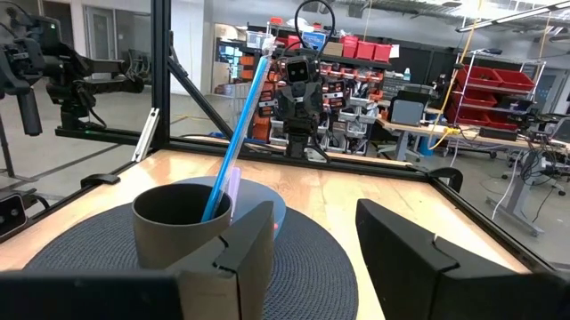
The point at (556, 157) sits 245 cm from the camera.
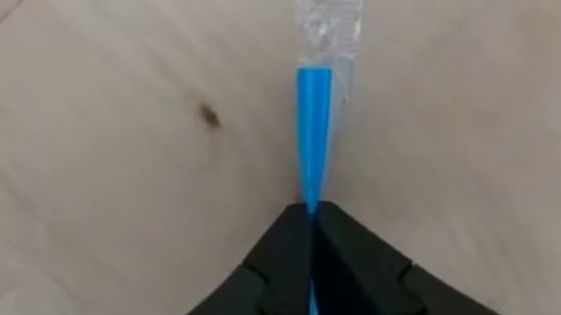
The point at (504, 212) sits 11 cm from the camera.
